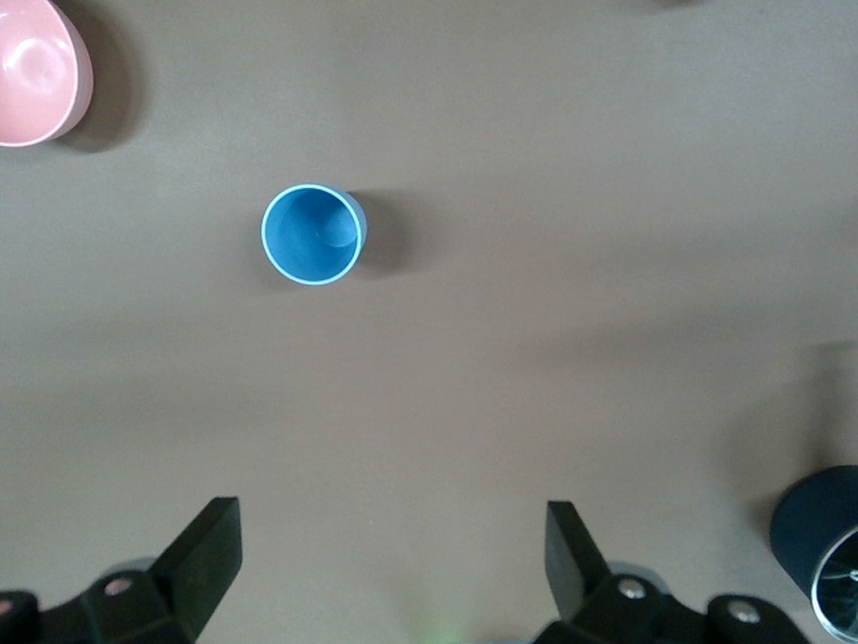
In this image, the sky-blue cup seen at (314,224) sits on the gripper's left.
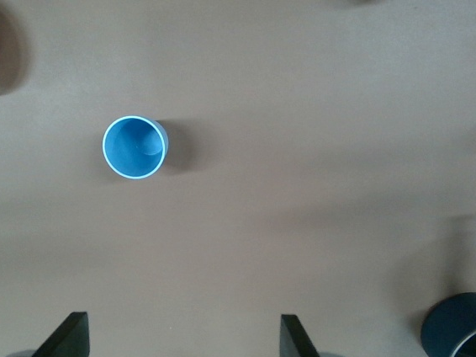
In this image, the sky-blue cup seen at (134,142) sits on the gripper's left.
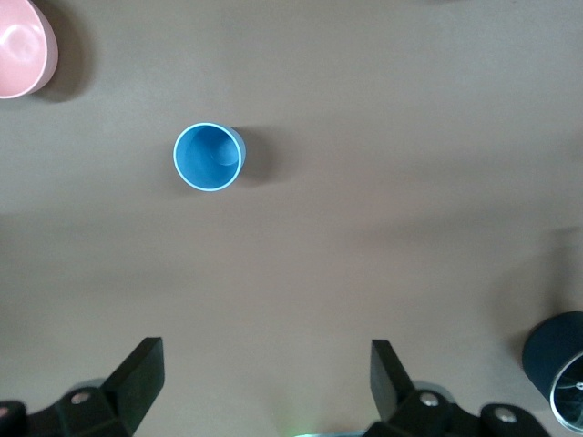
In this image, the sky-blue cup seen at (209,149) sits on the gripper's left.
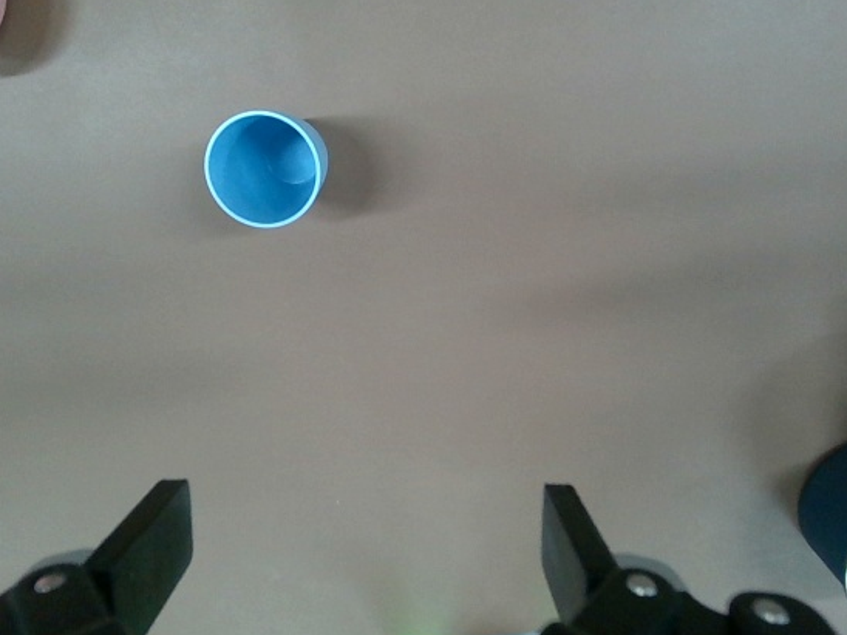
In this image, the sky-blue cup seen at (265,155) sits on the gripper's left.
